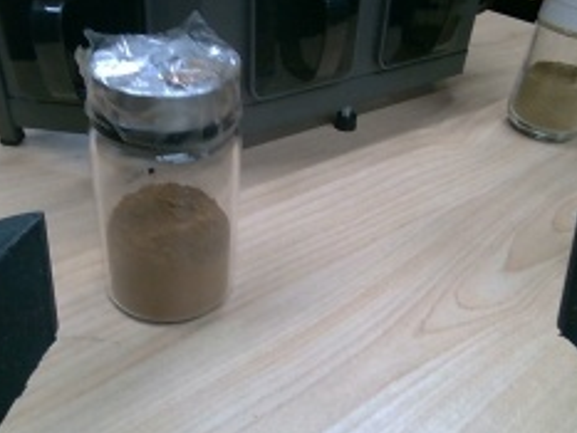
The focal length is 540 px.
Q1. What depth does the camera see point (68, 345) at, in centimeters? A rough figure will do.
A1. Seen from the camera, point (68, 345) lies at a depth of 22 centimeters.

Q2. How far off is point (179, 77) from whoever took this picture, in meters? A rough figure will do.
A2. The estimated depth of point (179, 77) from the camera is 0.18 meters.

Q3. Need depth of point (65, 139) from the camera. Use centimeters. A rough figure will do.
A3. Looking through the camera, point (65, 139) is about 35 centimeters away.

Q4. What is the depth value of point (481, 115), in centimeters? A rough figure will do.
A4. Seen from the camera, point (481, 115) lies at a depth of 45 centimeters.

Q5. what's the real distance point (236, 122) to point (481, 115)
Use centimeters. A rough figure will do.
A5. The segment joining point (236, 122) and point (481, 115) has a length of 31 centimeters.

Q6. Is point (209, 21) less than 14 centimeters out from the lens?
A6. nope

